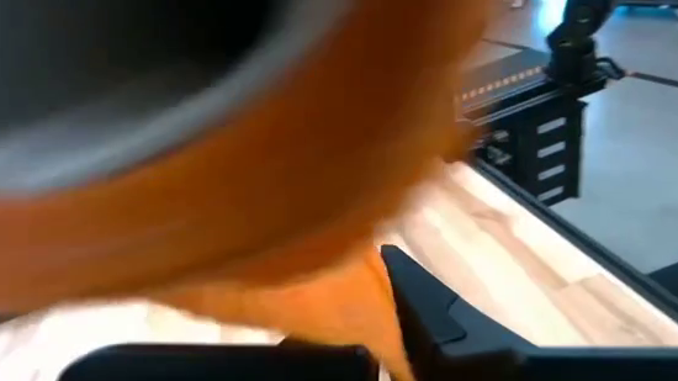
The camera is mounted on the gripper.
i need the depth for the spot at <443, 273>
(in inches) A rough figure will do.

Around 16 inches.

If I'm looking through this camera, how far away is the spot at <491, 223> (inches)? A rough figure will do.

Around 18 inches.

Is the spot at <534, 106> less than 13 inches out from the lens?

Nope.

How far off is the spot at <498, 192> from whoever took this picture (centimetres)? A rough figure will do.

Around 50 centimetres.

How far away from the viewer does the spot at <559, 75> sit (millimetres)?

Around 635 millimetres.

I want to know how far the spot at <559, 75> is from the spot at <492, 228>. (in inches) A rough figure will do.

Around 14 inches.

